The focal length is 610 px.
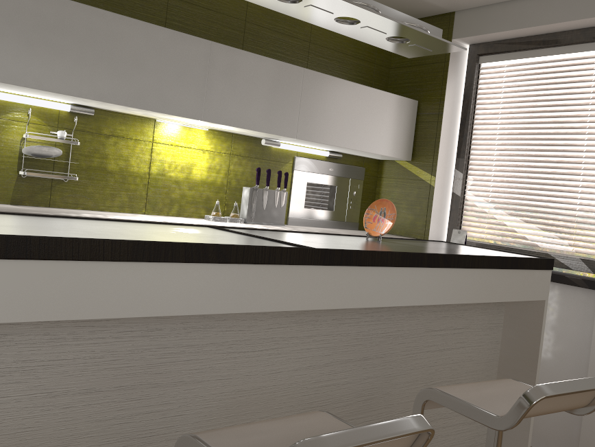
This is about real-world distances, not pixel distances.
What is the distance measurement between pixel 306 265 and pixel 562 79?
39.6 ft

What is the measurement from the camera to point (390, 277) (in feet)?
7.01

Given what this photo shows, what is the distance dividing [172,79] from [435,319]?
1.77 meters

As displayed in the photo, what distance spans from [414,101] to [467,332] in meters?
2.03

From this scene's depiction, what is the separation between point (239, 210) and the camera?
388cm

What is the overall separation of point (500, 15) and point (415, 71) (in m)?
0.73

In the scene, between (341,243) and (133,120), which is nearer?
(341,243)

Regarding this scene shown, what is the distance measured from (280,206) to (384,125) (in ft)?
3.05

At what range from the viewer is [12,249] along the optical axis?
1.36 meters

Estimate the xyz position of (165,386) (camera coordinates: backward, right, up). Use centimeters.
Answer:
(-187, -40, -49)

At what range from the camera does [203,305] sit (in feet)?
5.52

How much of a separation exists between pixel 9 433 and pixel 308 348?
993 millimetres

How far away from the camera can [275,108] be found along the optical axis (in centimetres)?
356

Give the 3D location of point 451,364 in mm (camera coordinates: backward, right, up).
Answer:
(-2752, 698, -637)

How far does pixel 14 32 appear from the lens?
267cm

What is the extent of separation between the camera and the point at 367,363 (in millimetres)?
2408

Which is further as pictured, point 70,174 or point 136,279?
point 70,174

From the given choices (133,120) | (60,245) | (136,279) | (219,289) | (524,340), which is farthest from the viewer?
(133,120)

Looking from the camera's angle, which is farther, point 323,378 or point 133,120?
point 133,120

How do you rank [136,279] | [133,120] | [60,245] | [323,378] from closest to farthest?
[60,245] → [136,279] → [323,378] → [133,120]

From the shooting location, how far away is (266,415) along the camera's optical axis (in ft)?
6.96

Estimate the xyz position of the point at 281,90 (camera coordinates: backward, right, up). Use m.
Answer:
(-3.57, -0.09, 0.78)

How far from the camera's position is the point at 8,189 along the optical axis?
303 cm
